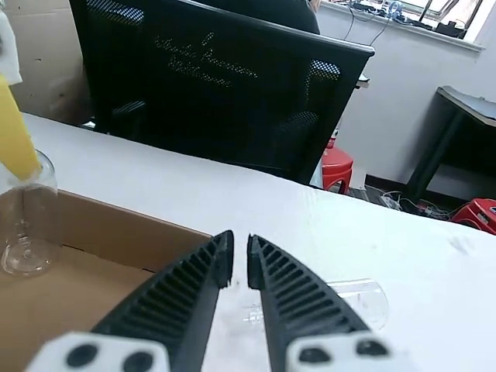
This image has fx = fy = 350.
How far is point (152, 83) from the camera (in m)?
0.573
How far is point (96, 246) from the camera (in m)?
0.256
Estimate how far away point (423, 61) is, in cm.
160.5
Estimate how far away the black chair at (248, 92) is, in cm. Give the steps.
Actual size ~ 42.1 cm
Endpoints: (82, 50), (339, 116)
Apparent size = sqrt((339 - 82)**2 + (116 - 50)**2) = 265 px
Depth = focal length * actual size / apparent size = 350 * 42.1 / 265 = 55.6 cm
